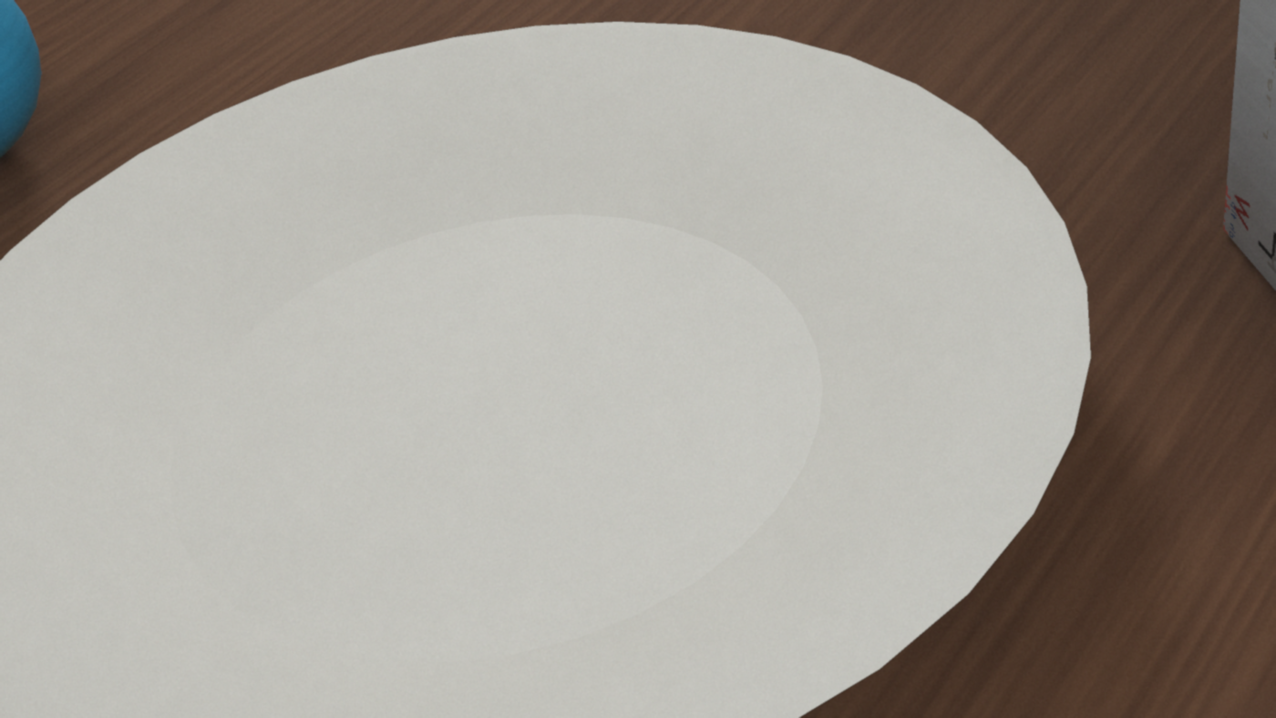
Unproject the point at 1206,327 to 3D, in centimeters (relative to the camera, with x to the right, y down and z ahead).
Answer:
(8.9, -0.5, 28.7)

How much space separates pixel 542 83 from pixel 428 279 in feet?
0.156

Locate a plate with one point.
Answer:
(527, 388)

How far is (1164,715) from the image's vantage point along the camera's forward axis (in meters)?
0.232

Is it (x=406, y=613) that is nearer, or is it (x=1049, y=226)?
(x=406, y=613)

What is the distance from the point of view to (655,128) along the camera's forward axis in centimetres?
33.2

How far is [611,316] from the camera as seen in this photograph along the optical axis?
0.304 metres

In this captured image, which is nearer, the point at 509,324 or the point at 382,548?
the point at 382,548

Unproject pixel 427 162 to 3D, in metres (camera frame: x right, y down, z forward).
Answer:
(-0.039, -0.036, 0.337)

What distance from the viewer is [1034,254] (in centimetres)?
27.7

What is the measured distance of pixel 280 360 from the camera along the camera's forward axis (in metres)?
0.308

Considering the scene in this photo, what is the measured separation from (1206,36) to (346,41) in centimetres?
17.8

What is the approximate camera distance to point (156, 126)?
38.1cm

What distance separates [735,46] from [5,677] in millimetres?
169

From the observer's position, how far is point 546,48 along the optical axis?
0.346 metres

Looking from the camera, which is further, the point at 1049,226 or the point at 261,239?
the point at 261,239

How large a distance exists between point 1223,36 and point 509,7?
148 millimetres

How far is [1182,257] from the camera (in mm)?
301
